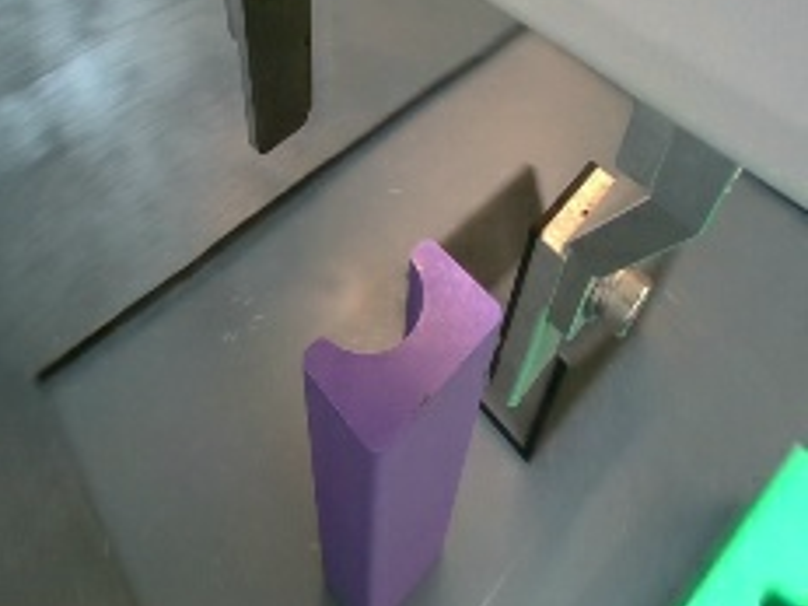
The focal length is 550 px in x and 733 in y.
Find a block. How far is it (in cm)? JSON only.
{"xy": [390, 432], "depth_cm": 15.8}
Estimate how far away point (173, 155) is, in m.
0.37
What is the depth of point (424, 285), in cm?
18.3
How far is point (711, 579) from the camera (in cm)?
23.7
